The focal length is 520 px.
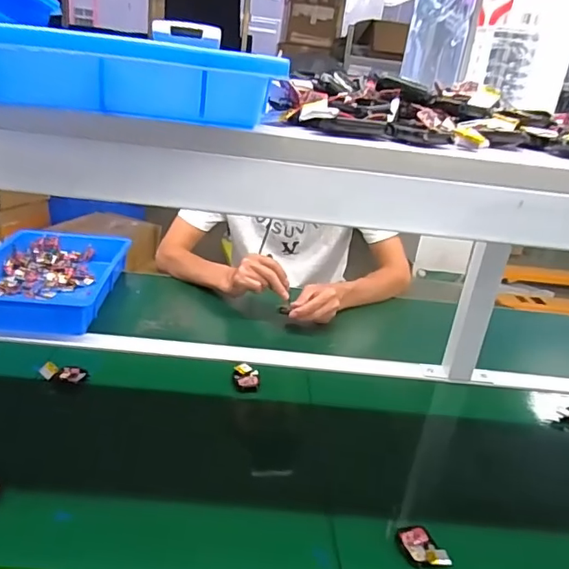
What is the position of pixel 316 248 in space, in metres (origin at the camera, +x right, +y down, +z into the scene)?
(0.074, -0.083, 1.201)

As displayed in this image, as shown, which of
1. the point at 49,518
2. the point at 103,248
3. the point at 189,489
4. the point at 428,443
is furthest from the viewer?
the point at 189,489

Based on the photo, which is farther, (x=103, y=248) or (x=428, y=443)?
(x=103, y=248)

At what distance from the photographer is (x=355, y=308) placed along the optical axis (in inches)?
42.93

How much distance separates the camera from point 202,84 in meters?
0.307

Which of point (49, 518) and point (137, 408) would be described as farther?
point (137, 408)

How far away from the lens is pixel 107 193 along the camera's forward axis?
1.095ft

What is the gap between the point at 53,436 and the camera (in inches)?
50.56

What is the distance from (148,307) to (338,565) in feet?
2.069

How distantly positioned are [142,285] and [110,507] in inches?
23.62

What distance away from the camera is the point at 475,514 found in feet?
3.000

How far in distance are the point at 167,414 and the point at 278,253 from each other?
495mm

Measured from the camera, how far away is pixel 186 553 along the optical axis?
1.793 ft

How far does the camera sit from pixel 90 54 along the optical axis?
29.0 cm

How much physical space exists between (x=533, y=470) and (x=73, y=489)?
102.7 centimetres

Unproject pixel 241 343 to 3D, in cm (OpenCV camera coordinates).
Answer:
(-8.5, 11.4, 100.6)

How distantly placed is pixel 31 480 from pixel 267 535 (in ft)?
3.168

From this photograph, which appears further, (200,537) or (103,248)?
(103,248)

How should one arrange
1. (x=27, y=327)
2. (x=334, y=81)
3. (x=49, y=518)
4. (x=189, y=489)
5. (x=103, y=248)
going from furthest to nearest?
1. (x=189, y=489)
2. (x=103, y=248)
3. (x=27, y=327)
4. (x=49, y=518)
5. (x=334, y=81)

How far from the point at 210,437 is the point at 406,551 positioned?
2.611ft

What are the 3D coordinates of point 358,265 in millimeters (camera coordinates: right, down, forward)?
(183, -49, 1295)

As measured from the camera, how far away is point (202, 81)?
30.6 centimetres

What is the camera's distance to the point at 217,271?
101.9 cm
